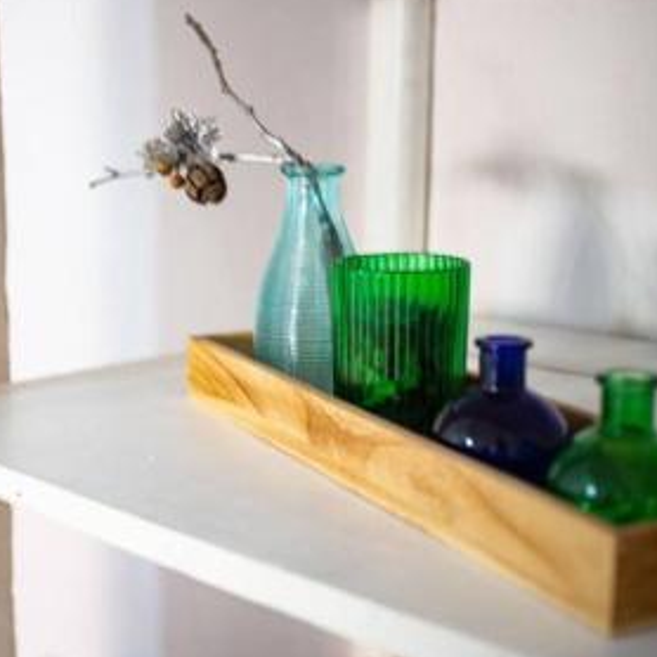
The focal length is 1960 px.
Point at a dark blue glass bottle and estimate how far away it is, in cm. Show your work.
Location: (504, 414)
Edges: (480, 339), (525, 480)
Size in pixels = sqrt((525 - 480)^2 + (480 - 339)^2) = 148 px
Actual size ≈ 8.3 cm
Distance = focal length * actual size / size in pixels = 1960 * 8.3 / 148 = 109.9 cm
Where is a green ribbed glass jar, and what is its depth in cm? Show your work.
Location: (400, 334)
Edges: (400, 254), (400, 421)
Size in pixels = 421 - 254 = 167 px
Actual size ≈ 10.4 cm
Distance = focal length * actual size / size in pixels = 1960 * 10.4 / 167 = 122.1 cm
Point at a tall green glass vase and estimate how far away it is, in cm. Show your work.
Location: (303, 277)
Edges: (294, 376), (317, 166)
Size in pixels = sqrt((317 - 294)^2 + (376 - 166)^2) = 211 px
Actual size ≈ 14.0 cm
Distance = focal length * actual size / size in pixels = 1960 * 14.0 / 211 = 130.0 cm
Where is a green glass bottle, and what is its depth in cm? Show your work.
Location: (627, 457)
Edges: (606, 372), (644, 518)
Size in pixels = sqrt((644 - 606)^2 + (518 - 372)^2) = 151 px
Actual size ≈ 7.7 cm
Distance = focal length * actual size / size in pixels = 1960 * 7.7 / 151 = 99.9 cm
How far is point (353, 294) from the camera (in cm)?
122.6
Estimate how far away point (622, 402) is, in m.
1.012
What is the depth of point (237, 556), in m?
1.034
